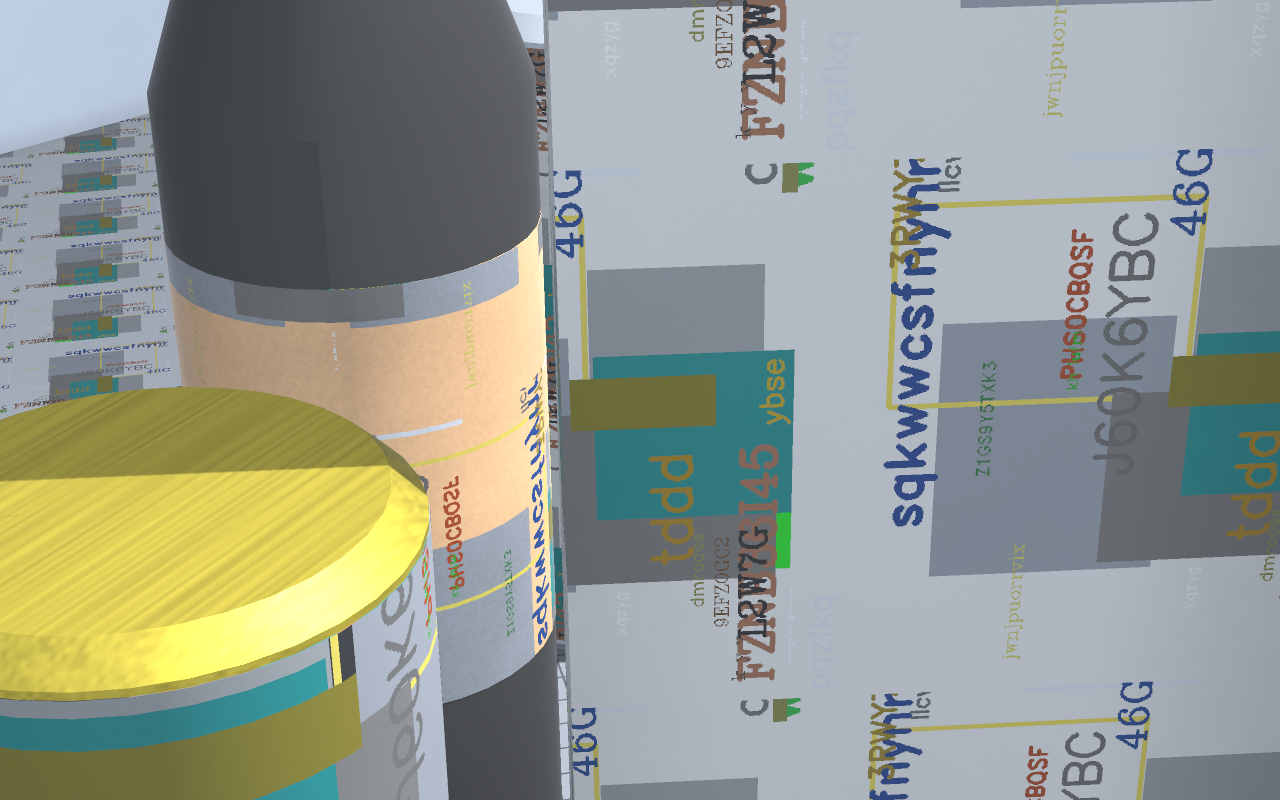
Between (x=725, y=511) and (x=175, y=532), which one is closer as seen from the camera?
(x=175, y=532)

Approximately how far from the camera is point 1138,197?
245 mm

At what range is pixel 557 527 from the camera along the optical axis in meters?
0.407

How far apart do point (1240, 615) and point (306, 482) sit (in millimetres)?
125

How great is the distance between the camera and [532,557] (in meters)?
0.342

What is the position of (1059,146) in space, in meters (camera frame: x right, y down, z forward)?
(0.049, -0.030, 0.241)

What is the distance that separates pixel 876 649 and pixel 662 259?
6.3 centimetres

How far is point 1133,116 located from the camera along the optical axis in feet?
0.788

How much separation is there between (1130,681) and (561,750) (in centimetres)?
14.6

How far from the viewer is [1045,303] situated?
0.820 ft

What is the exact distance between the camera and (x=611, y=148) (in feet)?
0.780

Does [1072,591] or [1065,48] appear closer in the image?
[1065,48]

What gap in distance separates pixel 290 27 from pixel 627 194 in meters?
0.075

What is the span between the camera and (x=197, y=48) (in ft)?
0.976

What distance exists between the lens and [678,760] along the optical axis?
276 millimetres

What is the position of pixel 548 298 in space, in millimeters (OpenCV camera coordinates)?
(-17, -19, 386)

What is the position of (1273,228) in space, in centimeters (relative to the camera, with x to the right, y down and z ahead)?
(7.7, -2.1, 24.8)

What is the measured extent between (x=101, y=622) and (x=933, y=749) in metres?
0.121

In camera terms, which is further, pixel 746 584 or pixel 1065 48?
pixel 746 584

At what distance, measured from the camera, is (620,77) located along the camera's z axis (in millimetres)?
234

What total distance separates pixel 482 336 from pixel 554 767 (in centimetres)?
9.3
